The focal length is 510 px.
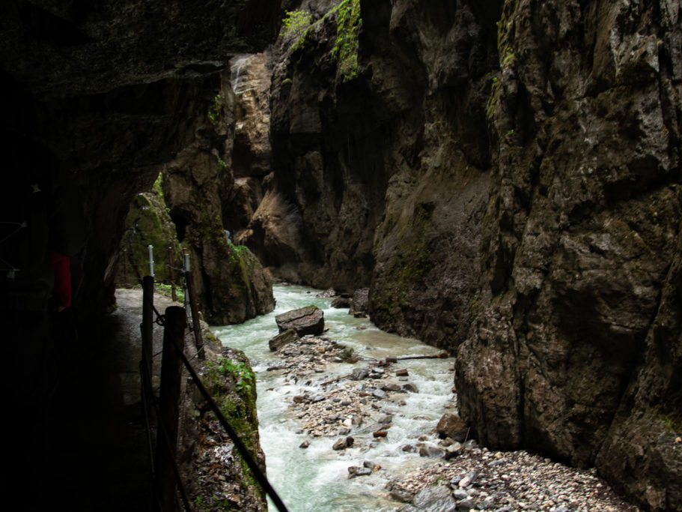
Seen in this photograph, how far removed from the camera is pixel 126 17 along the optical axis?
330 cm

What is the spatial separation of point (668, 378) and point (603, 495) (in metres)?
1.38

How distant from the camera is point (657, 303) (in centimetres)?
536

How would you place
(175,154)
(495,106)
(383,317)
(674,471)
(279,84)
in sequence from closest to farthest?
(674,471) → (175,154) → (495,106) → (383,317) → (279,84)

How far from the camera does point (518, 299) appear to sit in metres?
7.10

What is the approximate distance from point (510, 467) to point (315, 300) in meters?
19.6

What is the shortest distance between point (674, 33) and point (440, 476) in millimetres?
5670

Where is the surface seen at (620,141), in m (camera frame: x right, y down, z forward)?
(3.16, -1.29, 5.81)

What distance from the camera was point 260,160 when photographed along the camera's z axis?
1574 inches

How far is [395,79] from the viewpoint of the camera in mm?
20447

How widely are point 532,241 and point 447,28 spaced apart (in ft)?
40.4

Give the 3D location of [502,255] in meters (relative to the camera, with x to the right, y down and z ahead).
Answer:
(2.47, -0.01, 7.83)

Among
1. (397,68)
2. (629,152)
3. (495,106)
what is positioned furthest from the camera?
(397,68)

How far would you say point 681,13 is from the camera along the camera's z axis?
17.6 ft

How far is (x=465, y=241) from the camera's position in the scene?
46.3ft

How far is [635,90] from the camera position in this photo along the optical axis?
5.66 meters

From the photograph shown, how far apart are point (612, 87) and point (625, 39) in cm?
52

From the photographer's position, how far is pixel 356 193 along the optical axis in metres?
27.1

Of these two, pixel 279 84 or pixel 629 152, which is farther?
pixel 279 84

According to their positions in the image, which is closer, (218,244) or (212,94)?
(212,94)

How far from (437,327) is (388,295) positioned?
9.84 ft

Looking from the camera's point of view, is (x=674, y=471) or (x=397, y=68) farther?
(x=397, y=68)

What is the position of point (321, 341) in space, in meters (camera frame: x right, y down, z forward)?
(-0.58, 2.50, 14.88)
